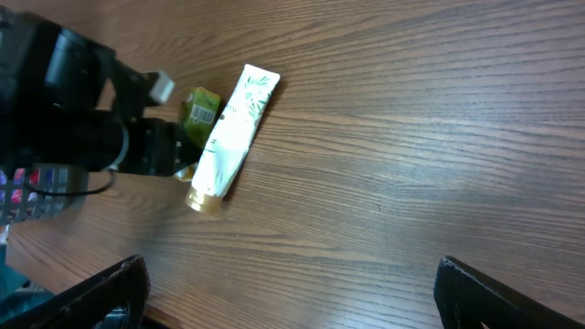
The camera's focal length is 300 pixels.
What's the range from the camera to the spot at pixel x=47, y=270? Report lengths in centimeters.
68.6 centimeters
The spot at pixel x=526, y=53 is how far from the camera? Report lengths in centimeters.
28.4 centimeters
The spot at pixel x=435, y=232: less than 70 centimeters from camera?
yes
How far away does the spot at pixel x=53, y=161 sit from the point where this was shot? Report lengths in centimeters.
26.8 centimeters
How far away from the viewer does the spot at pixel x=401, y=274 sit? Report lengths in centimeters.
32.9 centimeters
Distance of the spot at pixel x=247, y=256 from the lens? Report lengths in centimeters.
42.6 centimeters
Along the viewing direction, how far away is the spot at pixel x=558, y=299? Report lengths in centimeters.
26.7 centimeters
